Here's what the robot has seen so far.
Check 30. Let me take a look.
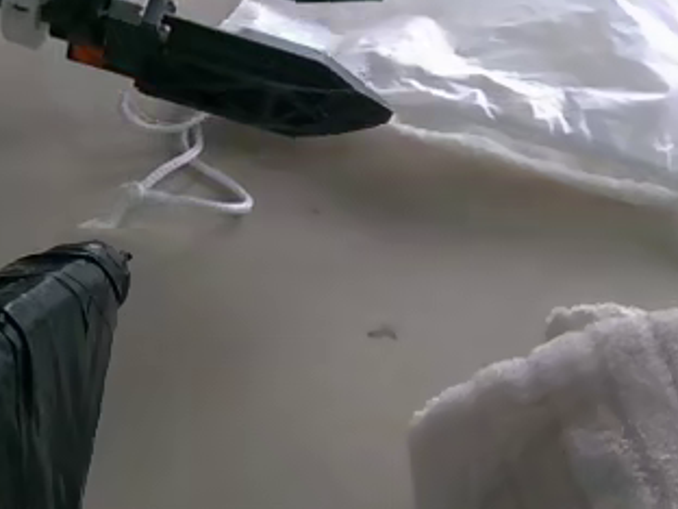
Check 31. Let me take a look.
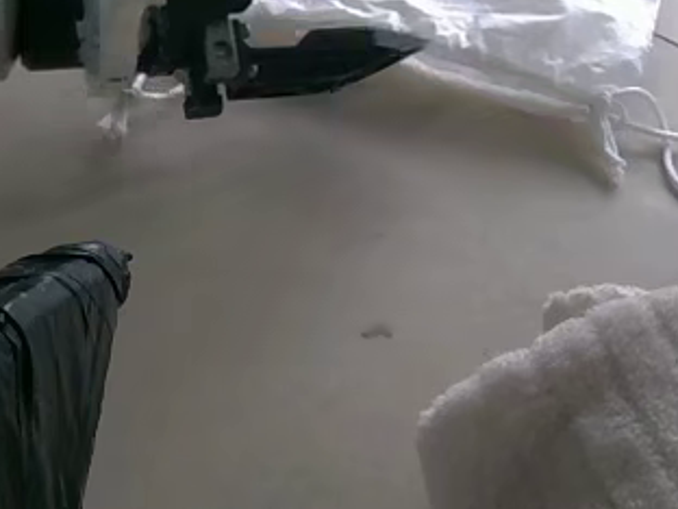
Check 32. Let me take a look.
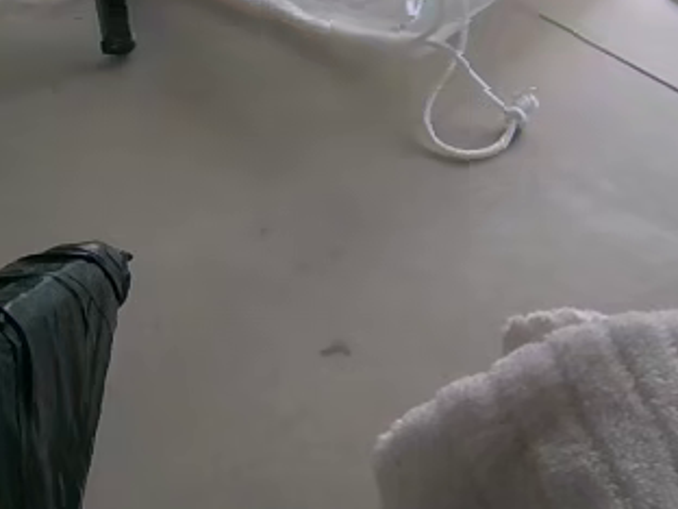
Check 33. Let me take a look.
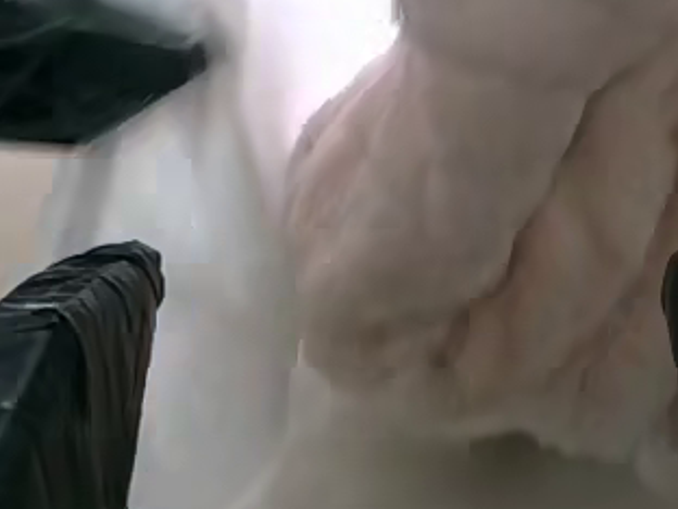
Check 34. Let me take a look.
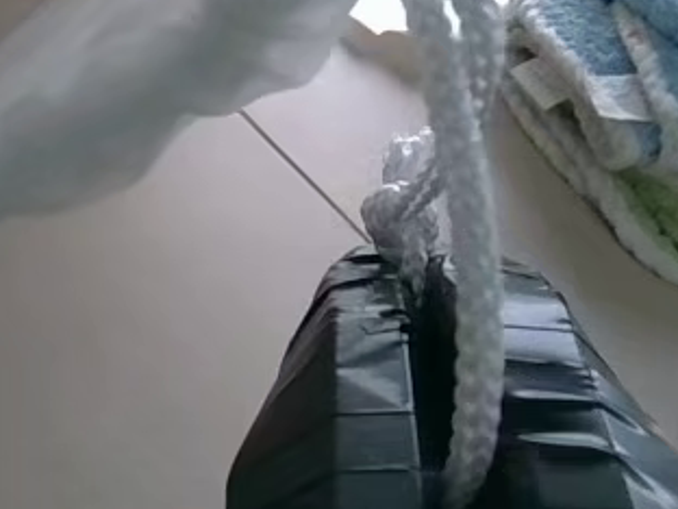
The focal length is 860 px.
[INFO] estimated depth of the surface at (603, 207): 334 mm
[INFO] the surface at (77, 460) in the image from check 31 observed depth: 86 mm
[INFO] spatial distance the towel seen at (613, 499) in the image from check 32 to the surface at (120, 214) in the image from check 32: 170 mm
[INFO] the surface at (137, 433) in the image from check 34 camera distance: 155 mm
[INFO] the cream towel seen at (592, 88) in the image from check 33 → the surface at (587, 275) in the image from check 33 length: 24 mm
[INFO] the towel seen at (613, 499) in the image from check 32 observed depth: 144 mm
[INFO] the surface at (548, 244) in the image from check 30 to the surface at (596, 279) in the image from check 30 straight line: 19 mm
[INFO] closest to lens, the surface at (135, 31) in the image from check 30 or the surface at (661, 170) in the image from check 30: The surface at (135, 31) in the image from check 30
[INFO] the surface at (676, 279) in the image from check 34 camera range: 336 mm
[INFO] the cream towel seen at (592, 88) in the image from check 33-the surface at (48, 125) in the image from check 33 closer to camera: The cream towel seen at (592, 88) in the image from check 33
